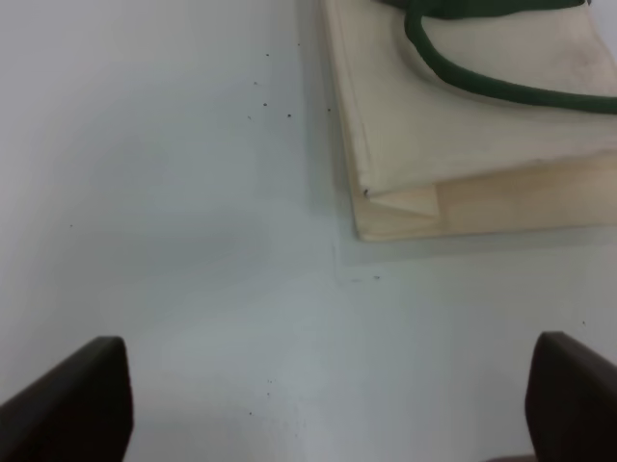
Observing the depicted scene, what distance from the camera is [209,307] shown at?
0.407m

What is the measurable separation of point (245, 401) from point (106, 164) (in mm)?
231

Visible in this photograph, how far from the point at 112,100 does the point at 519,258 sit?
1.188 feet

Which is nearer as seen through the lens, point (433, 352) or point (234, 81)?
point (433, 352)

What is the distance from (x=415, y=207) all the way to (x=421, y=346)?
9.7cm

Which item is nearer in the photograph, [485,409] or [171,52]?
[485,409]

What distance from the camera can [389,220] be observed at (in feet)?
1.442

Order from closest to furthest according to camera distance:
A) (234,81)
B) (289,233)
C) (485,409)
(485,409)
(289,233)
(234,81)

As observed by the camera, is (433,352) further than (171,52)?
No

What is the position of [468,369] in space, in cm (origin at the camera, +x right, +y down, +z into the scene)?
(10.2, 9.1, 37.7)

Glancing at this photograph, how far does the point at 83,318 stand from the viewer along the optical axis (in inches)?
16.03

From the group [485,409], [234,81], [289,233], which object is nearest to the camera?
[485,409]

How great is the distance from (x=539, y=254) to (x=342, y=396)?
0.174 m

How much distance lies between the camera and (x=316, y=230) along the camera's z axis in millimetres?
438

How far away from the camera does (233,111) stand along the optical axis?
0.506m

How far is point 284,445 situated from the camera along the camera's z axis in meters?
0.356

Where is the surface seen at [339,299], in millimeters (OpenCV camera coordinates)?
(22, 50, 406)

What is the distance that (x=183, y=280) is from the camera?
419 millimetres

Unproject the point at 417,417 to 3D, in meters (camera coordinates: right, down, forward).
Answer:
(0.067, 0.117, 0.361)

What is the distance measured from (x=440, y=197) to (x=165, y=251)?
209 millimetres

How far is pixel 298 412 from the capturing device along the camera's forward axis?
36.6 cm

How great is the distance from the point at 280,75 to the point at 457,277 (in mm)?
243

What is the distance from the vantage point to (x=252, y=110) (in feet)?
1.658
